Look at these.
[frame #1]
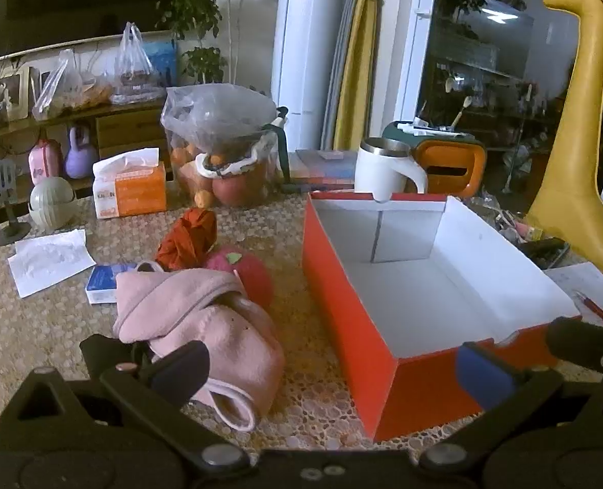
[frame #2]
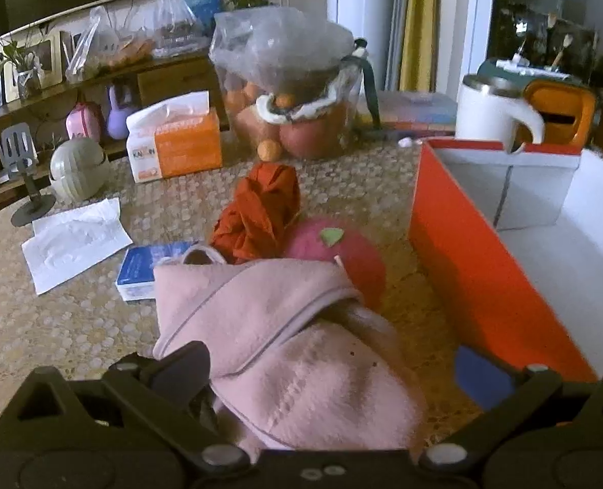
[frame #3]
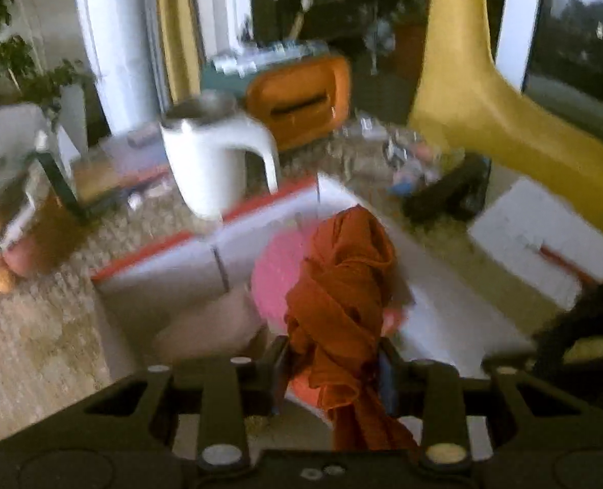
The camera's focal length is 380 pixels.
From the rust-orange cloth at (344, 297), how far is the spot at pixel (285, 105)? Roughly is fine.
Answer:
42 cm
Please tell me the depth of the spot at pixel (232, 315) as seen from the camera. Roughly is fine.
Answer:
29 cm
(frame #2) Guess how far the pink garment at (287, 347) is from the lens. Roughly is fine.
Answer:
18 cm
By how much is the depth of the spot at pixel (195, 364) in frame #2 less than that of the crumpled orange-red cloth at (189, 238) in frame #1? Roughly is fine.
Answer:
27 cm
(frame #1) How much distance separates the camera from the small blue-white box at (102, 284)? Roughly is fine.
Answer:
42 cm
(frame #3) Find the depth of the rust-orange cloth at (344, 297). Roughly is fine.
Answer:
14 cm
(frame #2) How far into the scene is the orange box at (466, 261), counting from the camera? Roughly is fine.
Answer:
25 cm
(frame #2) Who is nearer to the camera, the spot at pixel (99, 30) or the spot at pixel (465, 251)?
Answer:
the spot at pixel (465, 251)
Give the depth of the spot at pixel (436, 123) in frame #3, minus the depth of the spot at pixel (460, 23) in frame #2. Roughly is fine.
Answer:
-52 cm
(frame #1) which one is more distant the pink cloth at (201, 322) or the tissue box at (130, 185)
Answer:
the tissue box
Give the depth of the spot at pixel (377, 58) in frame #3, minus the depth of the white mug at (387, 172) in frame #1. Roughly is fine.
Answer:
178 cm
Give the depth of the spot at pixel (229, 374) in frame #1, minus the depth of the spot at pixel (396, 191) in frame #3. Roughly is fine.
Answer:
-19 cm
